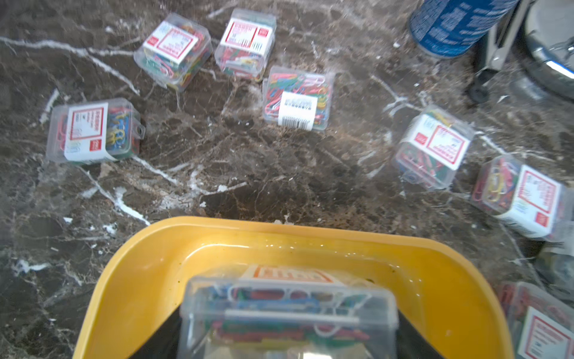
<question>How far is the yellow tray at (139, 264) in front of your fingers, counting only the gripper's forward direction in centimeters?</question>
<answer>Approximately 4 cm.</answer>
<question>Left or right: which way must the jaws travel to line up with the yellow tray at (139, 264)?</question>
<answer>Left.</answer>
